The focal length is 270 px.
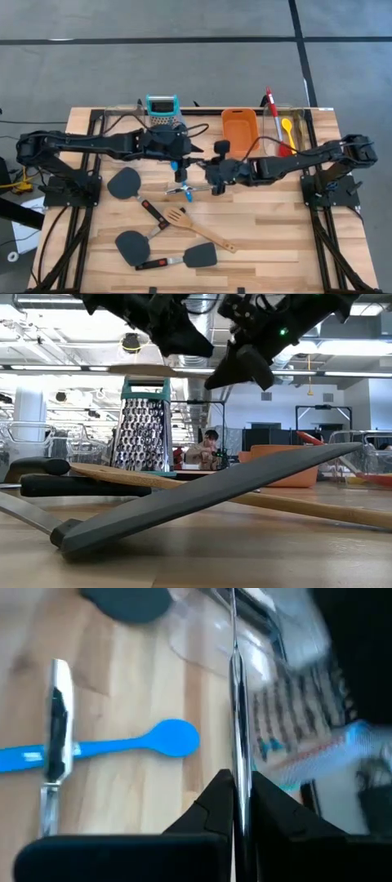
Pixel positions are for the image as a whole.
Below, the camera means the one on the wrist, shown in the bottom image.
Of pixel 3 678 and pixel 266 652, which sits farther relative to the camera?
pixel 266 652

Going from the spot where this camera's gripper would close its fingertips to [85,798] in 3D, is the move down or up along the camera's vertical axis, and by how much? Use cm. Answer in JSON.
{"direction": "down", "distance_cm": 3.4}

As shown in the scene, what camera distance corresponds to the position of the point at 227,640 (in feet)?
1.53

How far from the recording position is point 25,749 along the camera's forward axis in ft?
0.68

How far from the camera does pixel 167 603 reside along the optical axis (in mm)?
361

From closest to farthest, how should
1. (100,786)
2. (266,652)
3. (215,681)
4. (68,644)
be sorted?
(100,786)
(68,644)
(215,681)
(266,652)

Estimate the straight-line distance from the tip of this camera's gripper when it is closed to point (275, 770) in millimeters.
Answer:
233

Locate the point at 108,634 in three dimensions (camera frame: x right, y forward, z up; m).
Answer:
(-0.100, 0.312, 0.116)

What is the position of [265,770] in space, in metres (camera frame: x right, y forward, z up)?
(0.087, 0.330, -0.045)

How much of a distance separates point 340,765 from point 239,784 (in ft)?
0.89

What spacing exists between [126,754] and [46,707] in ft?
0.26

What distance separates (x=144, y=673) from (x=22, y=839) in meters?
0.20

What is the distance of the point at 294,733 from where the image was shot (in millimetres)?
300

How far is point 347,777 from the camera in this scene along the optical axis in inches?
98.62

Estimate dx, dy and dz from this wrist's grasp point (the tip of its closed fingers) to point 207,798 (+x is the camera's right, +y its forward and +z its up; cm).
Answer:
(-1.5, -3.1, 0.1)

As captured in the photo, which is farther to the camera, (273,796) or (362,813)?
(362,813)

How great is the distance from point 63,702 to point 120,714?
2.29 inches

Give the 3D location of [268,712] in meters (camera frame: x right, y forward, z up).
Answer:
(0.094, 0.335, 0.029)

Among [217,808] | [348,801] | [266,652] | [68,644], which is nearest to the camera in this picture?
[217,808]

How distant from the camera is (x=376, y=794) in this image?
2380mm

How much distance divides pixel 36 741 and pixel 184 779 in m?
0.14

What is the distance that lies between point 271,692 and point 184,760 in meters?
0.15

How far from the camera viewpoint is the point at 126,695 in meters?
0.29

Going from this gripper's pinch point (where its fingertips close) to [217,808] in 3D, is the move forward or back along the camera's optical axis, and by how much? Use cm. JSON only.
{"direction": "back", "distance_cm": 3.8}

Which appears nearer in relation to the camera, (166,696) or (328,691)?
(328,691)

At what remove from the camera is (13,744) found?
0.702 feet

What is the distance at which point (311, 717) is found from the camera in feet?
0.94
